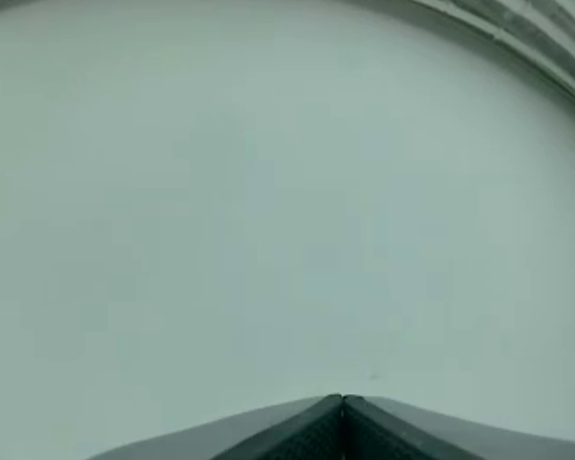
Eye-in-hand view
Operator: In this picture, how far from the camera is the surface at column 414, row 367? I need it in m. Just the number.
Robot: 0.544
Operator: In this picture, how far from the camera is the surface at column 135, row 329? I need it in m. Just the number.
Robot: 0.529
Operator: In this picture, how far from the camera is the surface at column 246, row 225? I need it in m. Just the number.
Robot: 0.629
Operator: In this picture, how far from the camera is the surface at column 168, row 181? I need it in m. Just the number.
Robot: 0.649
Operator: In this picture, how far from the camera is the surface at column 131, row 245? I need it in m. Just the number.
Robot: 0.590
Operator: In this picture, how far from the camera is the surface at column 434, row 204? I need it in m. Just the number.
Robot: 0.707
